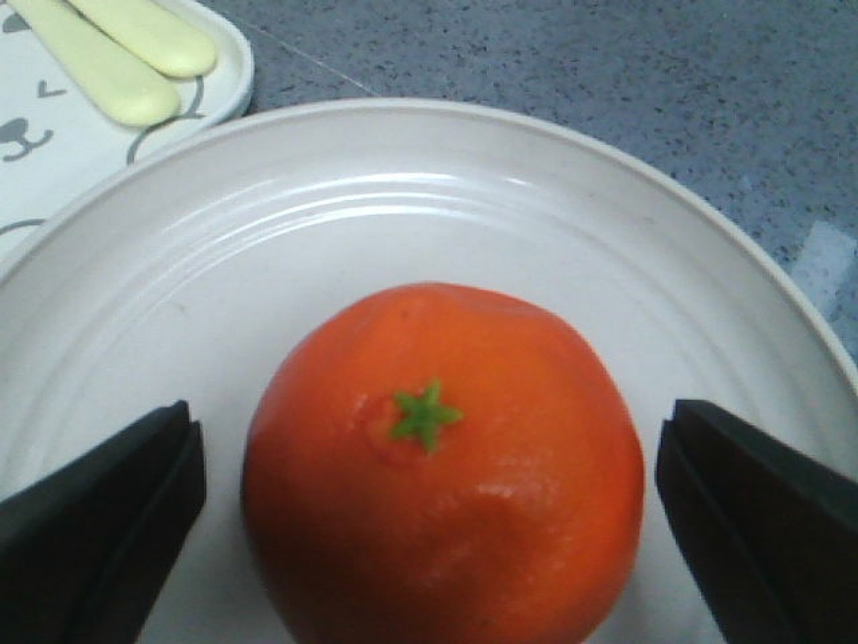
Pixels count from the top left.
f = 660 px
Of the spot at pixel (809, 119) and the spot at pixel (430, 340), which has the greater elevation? spot at pixel (430, 340)
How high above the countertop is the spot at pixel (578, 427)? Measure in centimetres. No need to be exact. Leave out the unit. 6
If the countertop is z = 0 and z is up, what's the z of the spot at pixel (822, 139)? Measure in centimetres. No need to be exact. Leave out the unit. 0
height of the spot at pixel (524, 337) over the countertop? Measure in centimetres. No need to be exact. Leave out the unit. 6
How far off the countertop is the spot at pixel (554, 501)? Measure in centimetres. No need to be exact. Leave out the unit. 6
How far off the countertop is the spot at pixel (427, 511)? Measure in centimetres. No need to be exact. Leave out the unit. 6
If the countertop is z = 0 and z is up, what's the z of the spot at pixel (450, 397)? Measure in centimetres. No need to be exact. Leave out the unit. 6
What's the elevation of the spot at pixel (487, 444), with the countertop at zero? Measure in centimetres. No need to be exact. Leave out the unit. 6
